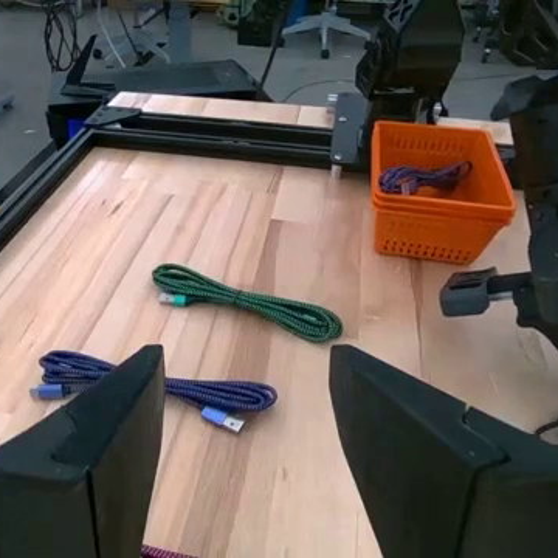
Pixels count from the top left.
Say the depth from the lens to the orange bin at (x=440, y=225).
43.0 cm
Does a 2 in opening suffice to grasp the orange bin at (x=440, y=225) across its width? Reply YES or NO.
NO
